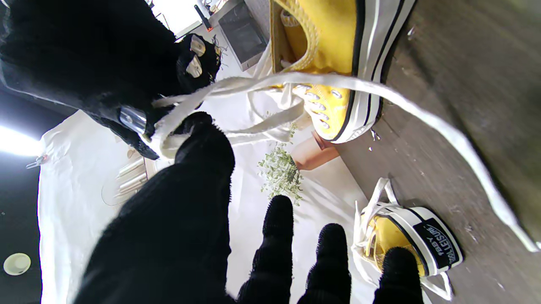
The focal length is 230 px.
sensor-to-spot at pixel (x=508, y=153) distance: 3.8 inches
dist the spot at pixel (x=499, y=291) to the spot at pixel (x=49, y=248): 43.6 inches
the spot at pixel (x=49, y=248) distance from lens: 30.6 inches
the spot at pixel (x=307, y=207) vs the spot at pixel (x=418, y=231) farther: the spot at pixel (x=307, y=207)
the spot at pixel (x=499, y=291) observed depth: 6.2 inches
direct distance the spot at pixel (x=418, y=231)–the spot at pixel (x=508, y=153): 4.6 inches
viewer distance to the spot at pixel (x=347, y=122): 7.6 inches
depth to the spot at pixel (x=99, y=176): 31.2 inches
